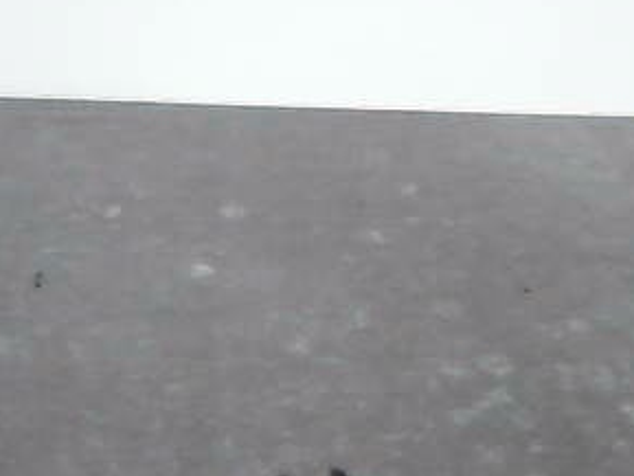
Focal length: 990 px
(1) How much larger is the depth of pixel (613, 88) than that of pixel (374, 295)?
Solution: Close to 28.9 cm.
(2) Between pixel (209, 137) and pixel (325, 437), what's closest to the camera?
Solution: The nearer one is pixel (325, 437).
(3) Range to pixel (398, 334)?
Solution: Around 44.5 cm.
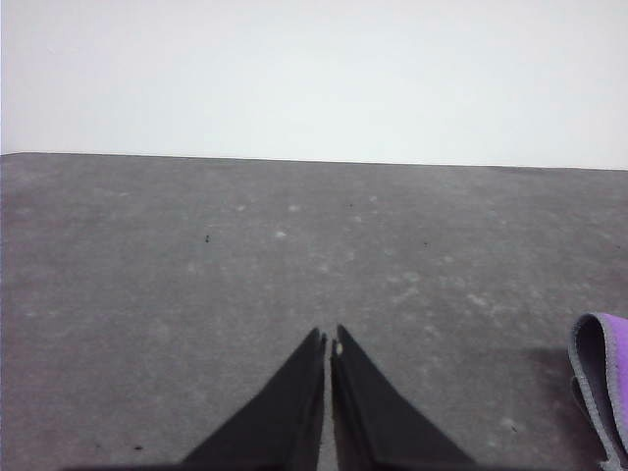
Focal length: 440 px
(4) How much larger is the depth of the clothes at (601, 377) than that of pixel (117, 453)?
Solution: Close to 3.9 cm.
(5) Between pixel (253, 424) and pixel (574, 280), what's closest to the camera?
Solution: The nearer one is pixel (253, 424).
(6) Range to pixel (13, 33)?
Solution: Around 61.8 cm.
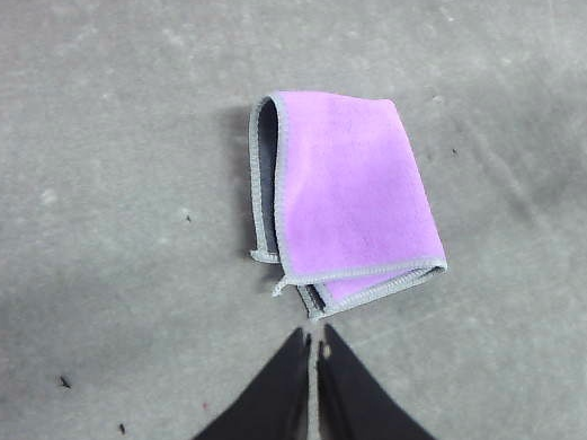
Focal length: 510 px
(7) How much larger is the depth of the cloth at (348, 205) than that of pixel (43, 325)?
Solution: Close to 6.4 cm.
(8) Between pixel (138, 359) and pixel (414, 32), what's closest to the camera?
Solution: The nearer one is pixel (138, 359).
(9) Range to pixel (198, 64)?
Solution: Around 37.3 cm.
